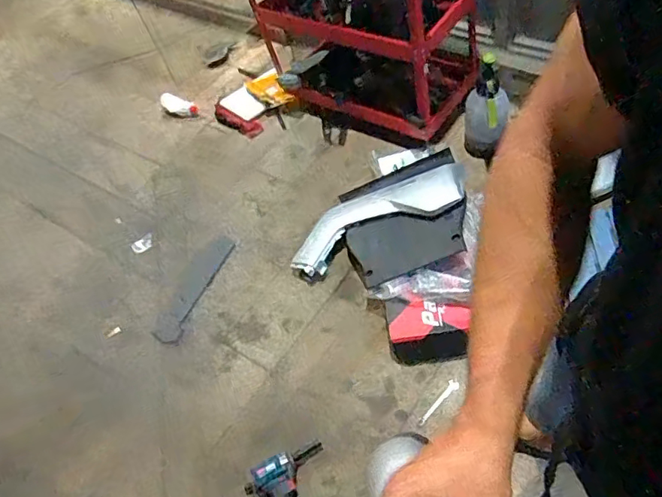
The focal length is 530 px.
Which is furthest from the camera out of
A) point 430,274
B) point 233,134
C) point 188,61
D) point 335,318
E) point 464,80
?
point 188,61

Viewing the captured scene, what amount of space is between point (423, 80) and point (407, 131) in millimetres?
179

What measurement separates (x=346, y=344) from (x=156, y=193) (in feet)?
3.046

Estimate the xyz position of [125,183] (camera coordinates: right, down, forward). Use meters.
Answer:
(-0.722, -0.228, 1.991)

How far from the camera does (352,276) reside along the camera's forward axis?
1.563 m

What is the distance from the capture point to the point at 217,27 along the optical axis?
235.3cm

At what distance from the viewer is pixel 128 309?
5.322 feet

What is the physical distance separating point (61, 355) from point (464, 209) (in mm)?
1276

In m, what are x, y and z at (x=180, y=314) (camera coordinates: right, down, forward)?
(-0.436, 0.198, 1.601)

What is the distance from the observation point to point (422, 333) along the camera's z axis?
134.1cm

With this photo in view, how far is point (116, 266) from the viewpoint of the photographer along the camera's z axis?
69.72 inches

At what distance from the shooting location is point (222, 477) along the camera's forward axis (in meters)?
1.297

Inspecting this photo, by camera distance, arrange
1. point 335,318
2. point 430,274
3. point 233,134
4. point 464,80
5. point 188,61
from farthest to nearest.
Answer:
point 188,61
point 233,134
point 464,80
point 335,318
point 430,274

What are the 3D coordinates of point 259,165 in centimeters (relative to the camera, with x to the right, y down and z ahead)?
(-24.4, -28.8, 192.4)

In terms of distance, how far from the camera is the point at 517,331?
335 millimetres

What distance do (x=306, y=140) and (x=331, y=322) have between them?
0.751m

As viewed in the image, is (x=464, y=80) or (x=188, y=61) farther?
(x=188, y=61)

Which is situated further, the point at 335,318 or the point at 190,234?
the point at 190,234

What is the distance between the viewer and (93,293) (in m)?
1.676

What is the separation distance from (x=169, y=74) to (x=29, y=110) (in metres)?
0.547

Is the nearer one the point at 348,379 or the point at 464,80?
the point at 348,379

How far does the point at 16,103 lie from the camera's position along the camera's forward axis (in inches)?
90.31

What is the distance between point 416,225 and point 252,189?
64.0 cm
